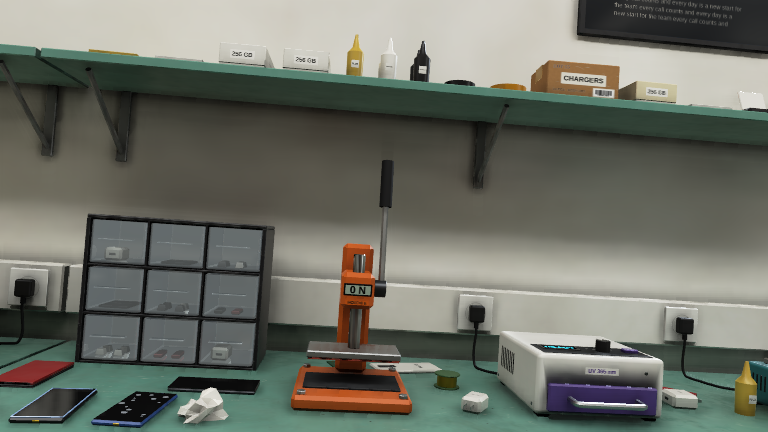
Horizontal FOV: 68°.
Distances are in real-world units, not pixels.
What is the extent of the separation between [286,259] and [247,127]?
33.7 centimetres

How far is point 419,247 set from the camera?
4.680 feet

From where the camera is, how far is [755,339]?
1439 mm

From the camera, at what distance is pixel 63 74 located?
49.22 inches

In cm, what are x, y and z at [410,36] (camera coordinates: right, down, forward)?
(6.7, -45.3, 144.1)

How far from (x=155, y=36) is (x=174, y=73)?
11.10 inches

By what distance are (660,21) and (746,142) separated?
1.263 ft

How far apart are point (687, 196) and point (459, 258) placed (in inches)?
24.57

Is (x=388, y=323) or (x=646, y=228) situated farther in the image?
(x=646, y=228)

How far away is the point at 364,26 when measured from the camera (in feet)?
4.699

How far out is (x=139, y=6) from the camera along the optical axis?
4.555ft

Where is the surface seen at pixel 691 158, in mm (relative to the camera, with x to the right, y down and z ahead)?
(804, -150, 1493)

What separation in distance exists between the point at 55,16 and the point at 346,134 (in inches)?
29.52

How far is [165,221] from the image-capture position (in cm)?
116.9

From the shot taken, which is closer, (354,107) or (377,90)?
(377,90)

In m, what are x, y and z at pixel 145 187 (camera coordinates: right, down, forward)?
(-0.575, -0.069, 1.376)

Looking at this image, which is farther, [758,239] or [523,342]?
[758,239]

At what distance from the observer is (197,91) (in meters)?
1.325

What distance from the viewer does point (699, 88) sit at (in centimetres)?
150.1

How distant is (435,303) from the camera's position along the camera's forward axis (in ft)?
4.511

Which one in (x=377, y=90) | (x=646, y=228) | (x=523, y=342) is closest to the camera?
(x=523, y=342)

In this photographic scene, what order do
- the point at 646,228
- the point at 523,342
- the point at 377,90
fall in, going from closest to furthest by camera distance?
the point at 523,342
the point at 377,90
the point at 646,228

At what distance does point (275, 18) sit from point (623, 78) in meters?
0.903
